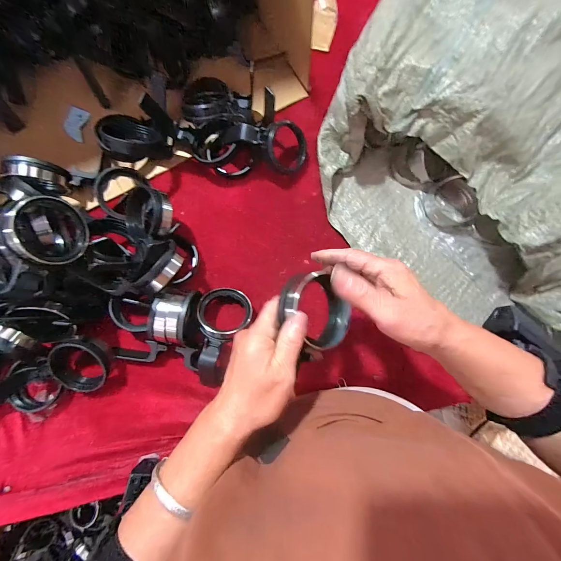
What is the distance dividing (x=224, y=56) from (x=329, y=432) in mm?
533

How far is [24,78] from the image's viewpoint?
42.0 cm

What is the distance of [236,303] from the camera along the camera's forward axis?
1.334ft

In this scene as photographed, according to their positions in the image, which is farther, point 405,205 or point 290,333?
point 405,205

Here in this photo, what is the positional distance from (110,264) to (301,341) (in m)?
0.26

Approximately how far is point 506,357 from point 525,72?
0.37 meters

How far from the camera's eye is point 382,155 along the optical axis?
0.43m

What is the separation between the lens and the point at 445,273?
16.06 inches

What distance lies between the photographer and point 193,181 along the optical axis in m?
0.42

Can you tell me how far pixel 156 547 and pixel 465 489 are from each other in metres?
0.21

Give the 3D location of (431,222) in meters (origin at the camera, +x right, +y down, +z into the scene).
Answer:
(0.230, -0.089, 0.419)

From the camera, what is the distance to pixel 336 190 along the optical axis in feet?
1.39

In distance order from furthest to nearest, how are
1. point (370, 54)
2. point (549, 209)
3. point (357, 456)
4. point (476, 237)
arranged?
point (476, 237)
point (370, 54)
point (549, 209)
point (357, 456)

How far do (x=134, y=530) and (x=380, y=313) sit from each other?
24.4cm

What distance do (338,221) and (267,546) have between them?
36.6 centimetres

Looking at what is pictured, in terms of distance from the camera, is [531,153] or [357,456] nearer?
[357,456]

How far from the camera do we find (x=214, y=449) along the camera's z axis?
213 mm

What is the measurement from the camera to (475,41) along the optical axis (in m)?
0.36

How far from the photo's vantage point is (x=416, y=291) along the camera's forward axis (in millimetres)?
215

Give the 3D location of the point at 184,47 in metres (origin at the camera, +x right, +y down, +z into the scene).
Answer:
(-0.143, -0.348, 0.412)

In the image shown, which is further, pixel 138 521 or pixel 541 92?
pixel 541 92

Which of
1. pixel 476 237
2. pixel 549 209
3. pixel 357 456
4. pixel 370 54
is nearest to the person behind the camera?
pixel 357 456

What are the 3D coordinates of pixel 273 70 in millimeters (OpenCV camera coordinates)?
(-10, -337, 443)
